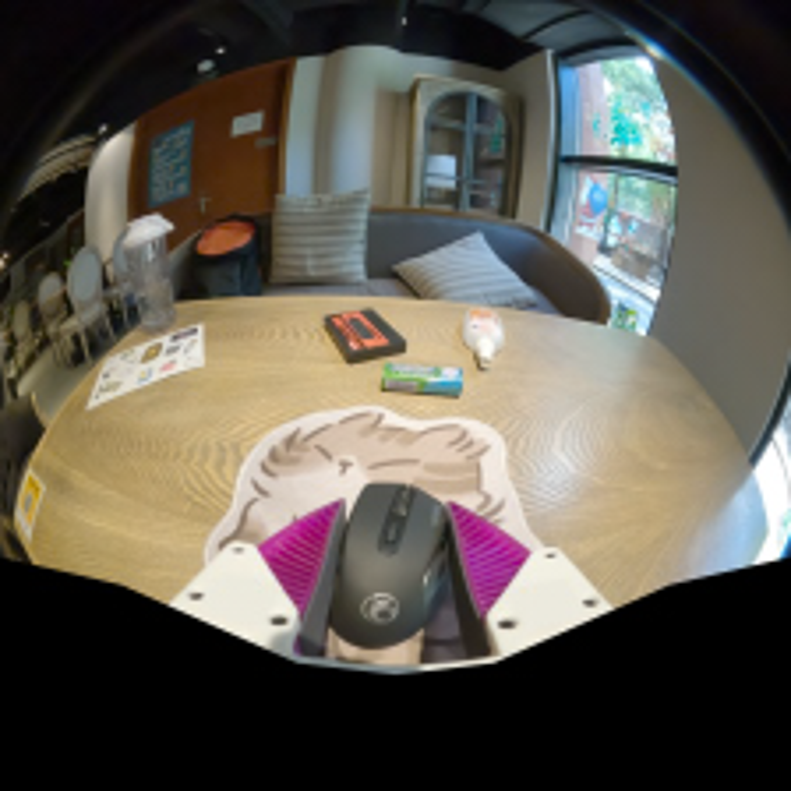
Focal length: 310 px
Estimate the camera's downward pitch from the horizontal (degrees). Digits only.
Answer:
38
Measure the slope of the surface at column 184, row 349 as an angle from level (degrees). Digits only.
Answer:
0
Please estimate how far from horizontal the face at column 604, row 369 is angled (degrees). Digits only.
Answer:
0
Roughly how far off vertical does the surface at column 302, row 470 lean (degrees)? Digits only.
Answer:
90
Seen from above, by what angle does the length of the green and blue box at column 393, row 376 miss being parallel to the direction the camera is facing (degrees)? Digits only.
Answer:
86
